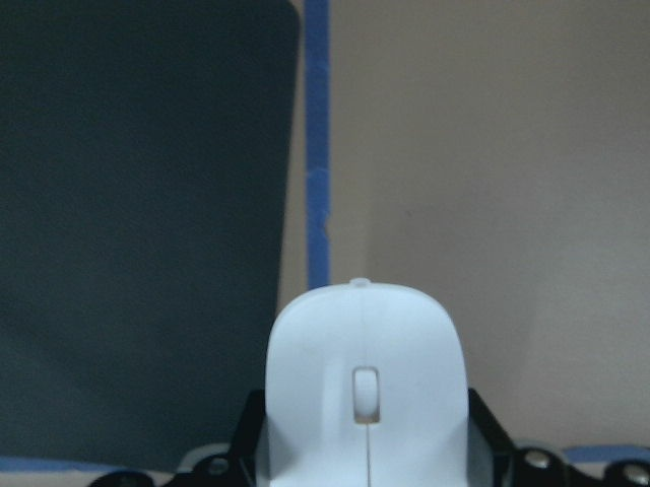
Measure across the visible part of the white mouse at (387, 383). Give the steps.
Actual size ≈ 5.8 cm
Edges: (266, 383), (465, 383)
Apparent size = 465 - 266 = 199 px
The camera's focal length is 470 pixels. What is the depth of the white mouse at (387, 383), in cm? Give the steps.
Distance from the camera = focal length · actual size / apparent size = 470 · 5.8 / 199 = 13.7 cm
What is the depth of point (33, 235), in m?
0.19
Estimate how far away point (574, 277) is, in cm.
21.2
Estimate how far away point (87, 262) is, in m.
0.20
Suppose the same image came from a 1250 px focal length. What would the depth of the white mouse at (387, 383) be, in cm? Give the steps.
Distance from the camera = focal length · actual size / apparent size = 1250 · 5.8 / 199 = 36.4 cm
